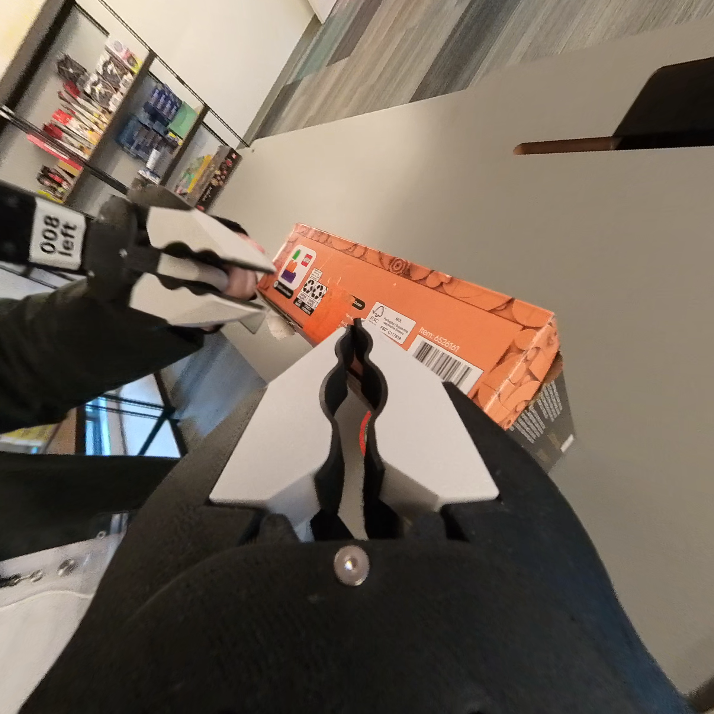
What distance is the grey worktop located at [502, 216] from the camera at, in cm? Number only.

42.3

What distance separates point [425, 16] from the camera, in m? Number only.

2.329

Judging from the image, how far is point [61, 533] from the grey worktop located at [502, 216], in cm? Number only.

59.7

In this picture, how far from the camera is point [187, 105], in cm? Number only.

309.9

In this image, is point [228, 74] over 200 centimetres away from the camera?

yes

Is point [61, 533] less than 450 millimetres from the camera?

yes

